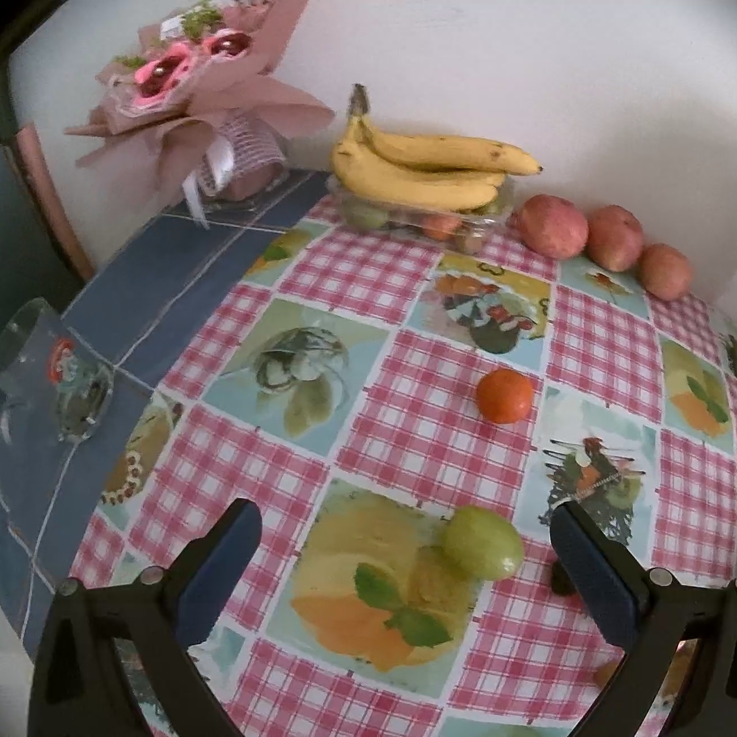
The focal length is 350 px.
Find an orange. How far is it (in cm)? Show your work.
Position in the image: (505, 392)
Endpoints: (504, 368), (504, 423)
Span in pixels = 423 − 368 = 55 px
Real span ≈ 3.6 cm
Distance from the camera = focal length × real span ÷ span in pixels = 350 × 3.6 ÷ 55 = 22.9 cm
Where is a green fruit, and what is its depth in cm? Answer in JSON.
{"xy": [480, 541], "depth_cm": 16.6}
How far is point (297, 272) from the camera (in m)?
0.296
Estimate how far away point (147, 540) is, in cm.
17.9
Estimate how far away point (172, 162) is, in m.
0.223
